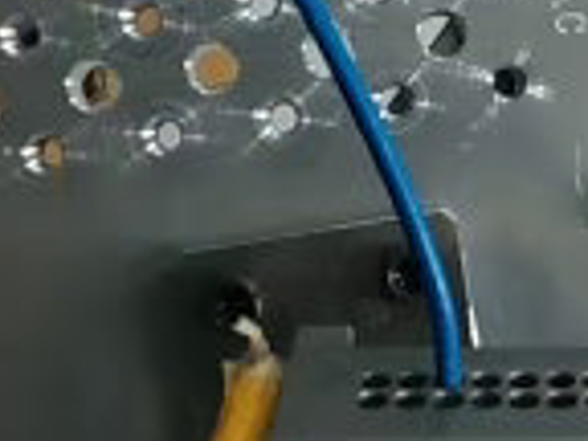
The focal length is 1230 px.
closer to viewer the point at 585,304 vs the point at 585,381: the point at 585,381
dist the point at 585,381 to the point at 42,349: 4.6 inches
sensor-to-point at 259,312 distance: 8.4 inches
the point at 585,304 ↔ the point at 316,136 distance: 2.2 inches
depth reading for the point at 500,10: 8.4 inches
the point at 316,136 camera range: 8.5 inches
